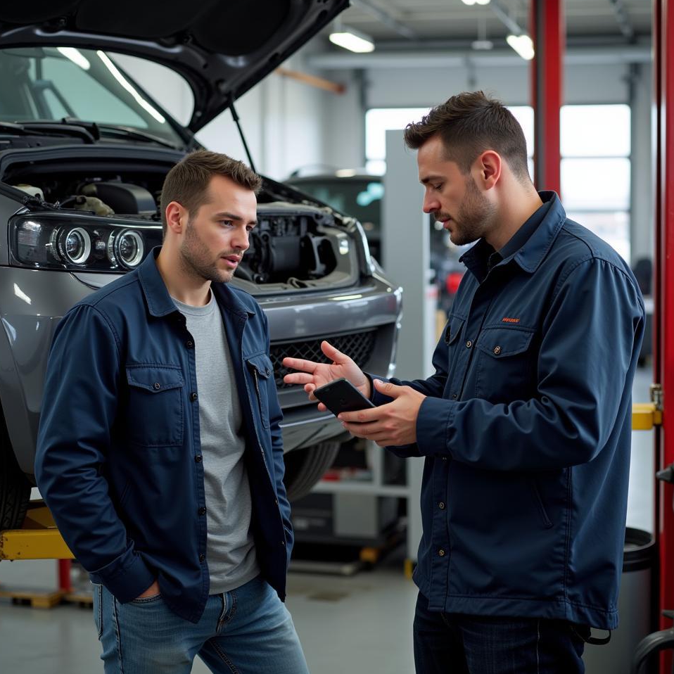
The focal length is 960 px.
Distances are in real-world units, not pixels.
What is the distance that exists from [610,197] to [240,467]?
667 inches

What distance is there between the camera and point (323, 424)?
3.06 m

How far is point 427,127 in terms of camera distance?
1.77 m

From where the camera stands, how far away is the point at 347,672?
12.0 ft

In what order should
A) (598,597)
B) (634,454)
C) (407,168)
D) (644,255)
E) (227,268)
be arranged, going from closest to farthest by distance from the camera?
(598,597)
(227,268)
(407,168)
(634,454)
(644,255)

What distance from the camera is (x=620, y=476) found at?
69.7 inches

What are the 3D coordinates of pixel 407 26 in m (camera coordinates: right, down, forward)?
(1.25, -5.50, 17.00)

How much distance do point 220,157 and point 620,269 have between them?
2.81 ft

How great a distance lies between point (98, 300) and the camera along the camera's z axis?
1.88 meters

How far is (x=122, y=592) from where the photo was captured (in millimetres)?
1825

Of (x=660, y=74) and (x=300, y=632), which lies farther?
(x=300, y=632)

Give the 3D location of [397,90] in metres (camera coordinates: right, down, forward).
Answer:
(1.16, -4.75, 18.50)

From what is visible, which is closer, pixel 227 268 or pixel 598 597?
pixel 598 597

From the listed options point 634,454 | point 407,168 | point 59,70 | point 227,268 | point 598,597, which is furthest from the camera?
point 634,454

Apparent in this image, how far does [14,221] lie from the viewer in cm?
245

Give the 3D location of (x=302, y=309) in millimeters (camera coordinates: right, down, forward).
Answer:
(-106, -86, 2981)

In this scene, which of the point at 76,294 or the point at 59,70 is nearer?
the point at 76,294

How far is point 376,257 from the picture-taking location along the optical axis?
768 cm

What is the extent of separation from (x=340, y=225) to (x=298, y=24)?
0.83m

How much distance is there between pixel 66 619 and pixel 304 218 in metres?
2.19

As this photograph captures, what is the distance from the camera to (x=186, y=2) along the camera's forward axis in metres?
3.48

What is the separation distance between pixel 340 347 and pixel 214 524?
4.30 feet

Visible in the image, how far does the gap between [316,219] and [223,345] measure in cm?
148
